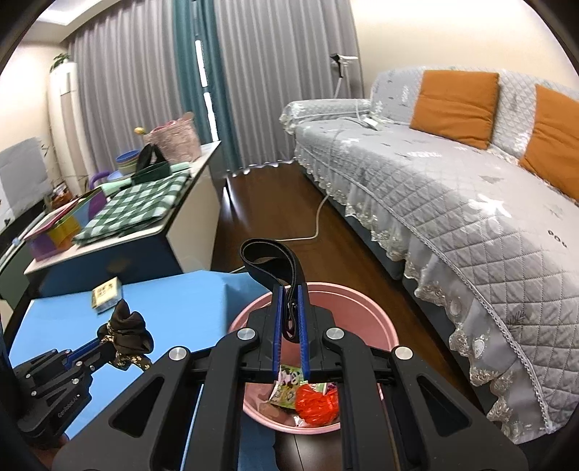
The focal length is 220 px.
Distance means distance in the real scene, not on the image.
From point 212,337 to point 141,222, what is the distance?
237mm

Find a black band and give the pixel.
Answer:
[271,261]

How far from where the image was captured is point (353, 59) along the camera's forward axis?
144.5 centimetres

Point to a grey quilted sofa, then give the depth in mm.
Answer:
(452, 203), 329 mm

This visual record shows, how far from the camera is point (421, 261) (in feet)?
1.50

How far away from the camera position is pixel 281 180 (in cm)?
168.7

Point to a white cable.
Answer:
[317,226]

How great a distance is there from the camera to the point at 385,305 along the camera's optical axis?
0.61 meters

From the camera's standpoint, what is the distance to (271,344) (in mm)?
76

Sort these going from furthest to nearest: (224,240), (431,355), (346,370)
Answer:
(224,240) > (431,355) > (346,370)

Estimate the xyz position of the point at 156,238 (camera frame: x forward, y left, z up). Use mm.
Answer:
(333, 228, -1)

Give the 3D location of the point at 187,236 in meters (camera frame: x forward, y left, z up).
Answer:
(0.463, 0.228, 0.004)

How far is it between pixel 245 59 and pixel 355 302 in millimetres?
2158

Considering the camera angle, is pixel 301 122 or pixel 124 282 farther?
pixel 301 122

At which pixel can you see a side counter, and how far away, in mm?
[143,256], 343 mm

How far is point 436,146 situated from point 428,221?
1.327 feet

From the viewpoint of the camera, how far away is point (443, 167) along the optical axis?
0.41 m

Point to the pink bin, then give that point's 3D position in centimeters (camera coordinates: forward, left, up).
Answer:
[362,304], at (33.3, -11.8, -10.7)

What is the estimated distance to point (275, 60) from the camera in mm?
1572

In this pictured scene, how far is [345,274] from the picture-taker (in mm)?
760

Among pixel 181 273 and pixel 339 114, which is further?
pixel 339 114

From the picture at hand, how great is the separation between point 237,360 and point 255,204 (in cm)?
133.3
